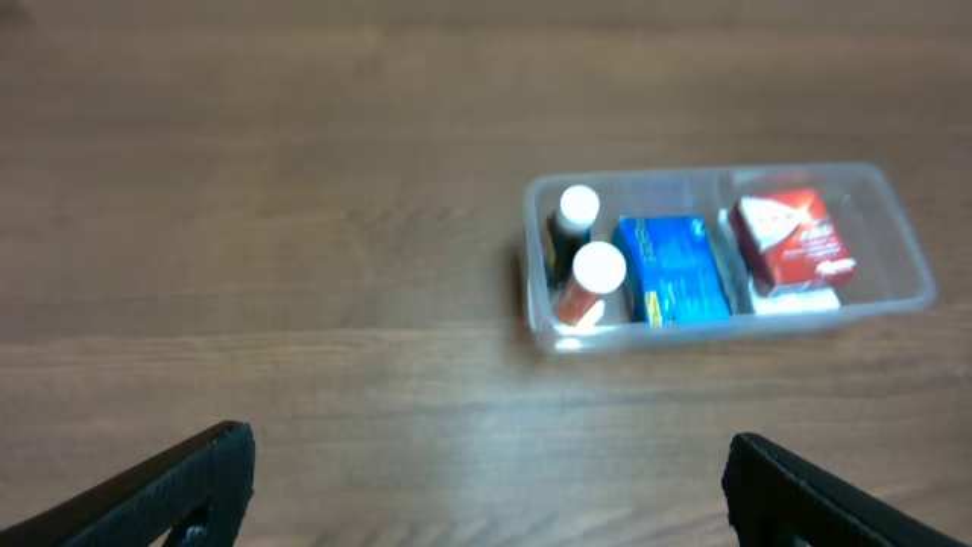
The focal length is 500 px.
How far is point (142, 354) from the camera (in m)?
0.418
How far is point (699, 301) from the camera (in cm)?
43.1
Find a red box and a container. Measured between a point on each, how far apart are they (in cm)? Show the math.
Red box: at (795, 249), depth ≈ 41.8 cm
Container: at (889, 287), depth ≈ 41.1 cm
Difference across the image ≈ 8.2 cm
Depth difference = 41.8 − 41.1 = 0.7 cm
Distance = √(difference across the image² + depth difference²) = √(8.2² + 0.7²) = 8.2 cm
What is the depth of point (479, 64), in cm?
56.6
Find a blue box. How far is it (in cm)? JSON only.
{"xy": [673, 283], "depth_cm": 43.5}
